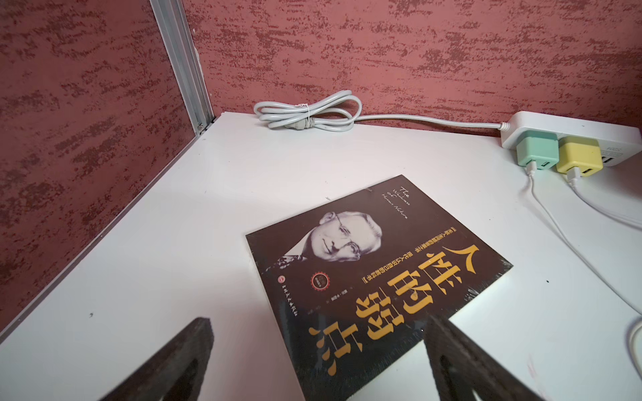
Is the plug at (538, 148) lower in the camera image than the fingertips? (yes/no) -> No
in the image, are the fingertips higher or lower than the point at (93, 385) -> Higher
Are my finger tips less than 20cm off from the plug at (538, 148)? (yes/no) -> No
